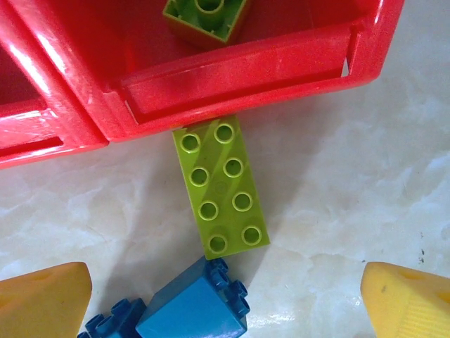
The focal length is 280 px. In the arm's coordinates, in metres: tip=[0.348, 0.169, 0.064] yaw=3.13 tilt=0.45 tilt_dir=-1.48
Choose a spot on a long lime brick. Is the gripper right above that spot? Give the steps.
Long lime brick: pixel (221, 186)
Where the gripper would land: (229, 247)
Error right in the image ≈ -0.003 m
Error up in the image ≈ 0.028 m
Image right, in the arm's axes = (cos(yaw), sin(yaw)) = (cos(3.13), sin(3.13)) = (-1.000, 0.012)
Image up, in the arm's axes = (-sin(yaw), cos(yaw)) = (-0.012, -1.000)
Move = error right × image right + error up × image up = -0.003 × (-1.000, 0.012) + 0.028 × (-0.012, -1.000) = (0.003, -0.028) m
Target = tip + move = (0.348, 0.169) + (0.003, -0.028) = (0.351, 0.141) m
Length of the move = √(0.003² + (-0.028)²) = 0.028 m
Lined up (within 0.02 m)? 0.028 ≥ 0.02, so no
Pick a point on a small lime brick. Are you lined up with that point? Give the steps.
Small lime brick: pixel (206, 17)
Where the gripper would land: (229, 247)
Error right in the image ≈ -0.010 m
Error up in the image ≈ 0.104 m
Image right, in the arm's axes = (cos(yaw), sin(yaw)) = (cos(3.13), sin(3.13)) = (-1.000, 0.012)
Image up, in the arm's axes = (-sin(yaw), cos(yaw)) = (-0.012, -1.000)
Move = error right × image right + error up × image up = -0.010 × (-1.000, 0.012) + 0.104 × (-0.012, -1.000) = (0.009, -0.104) m
Target = tip + move = (0.348, 0.169) + (0.009, -0.104) = (0.357, 0.065) m
Length of the move = √(0.009² + (-0.104)²) = 0.104 m
Lined up (within 0.02 m)? 0.104 ≥ 0.02, so no
